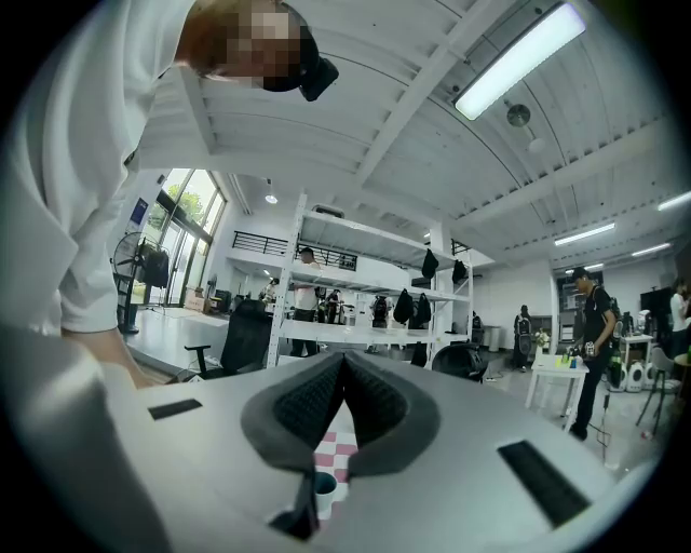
Q1. what is the distance from camera to the spot at pixel (464, 220) minus the distance to the spot at pixel (401, 149)
A1. 2.8 ft

Q2. How far does the spot at pixel (221, 176) lie from the point of view of this shot?
A2. 13.5 ft

Q3. depth check: the spot at pixel (198, 297) vs the spot at pixel (382, 247), which is farther
A3. the spot at pixel (198, 297)

